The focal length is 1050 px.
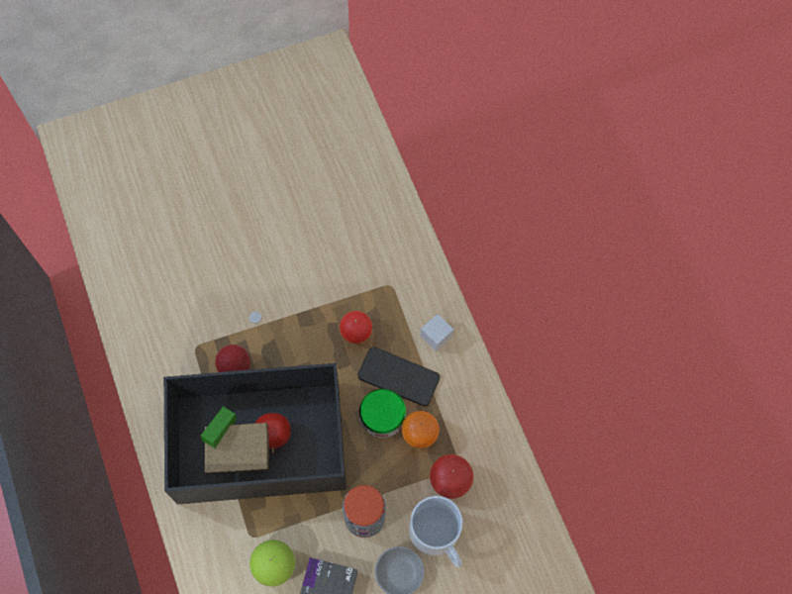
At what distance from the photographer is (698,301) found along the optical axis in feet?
9.084

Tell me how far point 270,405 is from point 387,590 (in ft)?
1.291

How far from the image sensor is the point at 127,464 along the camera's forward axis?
258.5 centimetres

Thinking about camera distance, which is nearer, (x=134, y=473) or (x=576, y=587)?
(x=576, y=587)

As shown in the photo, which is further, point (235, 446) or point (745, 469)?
point (745, 469)

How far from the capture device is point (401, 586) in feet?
5.935

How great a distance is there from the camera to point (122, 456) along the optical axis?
2.592m

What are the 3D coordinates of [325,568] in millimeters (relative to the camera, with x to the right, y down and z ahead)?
(-121, 464, 1794)

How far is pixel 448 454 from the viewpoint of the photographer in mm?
1846

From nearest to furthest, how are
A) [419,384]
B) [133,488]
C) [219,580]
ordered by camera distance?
[219,580] < [419,384] < [133,488]

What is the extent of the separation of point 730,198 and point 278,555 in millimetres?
1730

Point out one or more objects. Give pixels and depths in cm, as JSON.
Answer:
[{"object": "bowl", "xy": [399, 570], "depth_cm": 181.9}]

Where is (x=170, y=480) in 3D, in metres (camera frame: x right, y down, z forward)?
(-0.383, 0.312, 1.783)

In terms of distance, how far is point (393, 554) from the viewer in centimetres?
182.4

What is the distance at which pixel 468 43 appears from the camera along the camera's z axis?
305.4cm

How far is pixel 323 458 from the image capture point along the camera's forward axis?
189.0cm

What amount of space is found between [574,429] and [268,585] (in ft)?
3.616

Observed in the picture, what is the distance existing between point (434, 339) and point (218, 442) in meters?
0.432
